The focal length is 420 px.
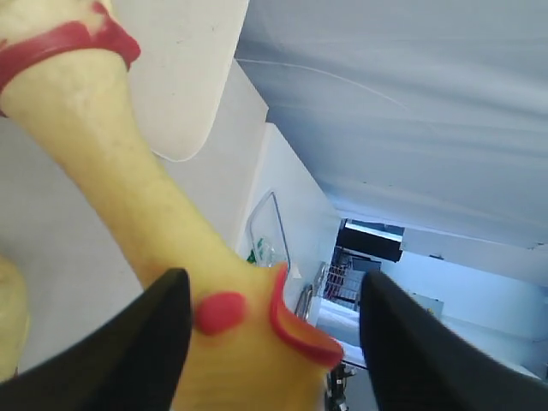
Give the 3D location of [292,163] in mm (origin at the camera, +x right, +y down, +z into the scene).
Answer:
(54, -64, 1164)

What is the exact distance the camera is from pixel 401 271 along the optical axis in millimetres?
4410

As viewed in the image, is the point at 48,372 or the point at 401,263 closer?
the point at 48,372

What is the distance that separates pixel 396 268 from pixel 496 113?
3.808 metres

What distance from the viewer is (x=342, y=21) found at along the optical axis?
70.0cm

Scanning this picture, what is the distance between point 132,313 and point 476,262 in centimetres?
410.0

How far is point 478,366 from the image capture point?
0.072 metres

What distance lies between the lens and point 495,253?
3.453 meters

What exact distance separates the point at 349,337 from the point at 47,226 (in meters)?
2.969

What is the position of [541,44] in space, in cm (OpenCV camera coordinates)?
(39.7, -20.9, 62.8)

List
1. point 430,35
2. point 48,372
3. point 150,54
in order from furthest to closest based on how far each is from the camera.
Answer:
1. point 430,35
2. point 150,54
3. point 48,372

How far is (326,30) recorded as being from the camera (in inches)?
28.91

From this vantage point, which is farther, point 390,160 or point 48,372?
point 390,160

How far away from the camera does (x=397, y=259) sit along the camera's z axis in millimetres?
4452

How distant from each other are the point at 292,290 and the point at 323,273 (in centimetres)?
55.1

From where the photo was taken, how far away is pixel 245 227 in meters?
0.909

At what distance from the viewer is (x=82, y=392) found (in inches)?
2.44

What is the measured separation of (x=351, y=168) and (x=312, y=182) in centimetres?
13.9

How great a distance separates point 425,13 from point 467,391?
26.14 inches

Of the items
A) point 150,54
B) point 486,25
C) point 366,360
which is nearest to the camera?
point 366,360

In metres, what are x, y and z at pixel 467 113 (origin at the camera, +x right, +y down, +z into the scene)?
(0.400, -0.149, 0.871)

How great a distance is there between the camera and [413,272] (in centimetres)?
437.6

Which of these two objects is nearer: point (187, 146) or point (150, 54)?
point (187, 146)
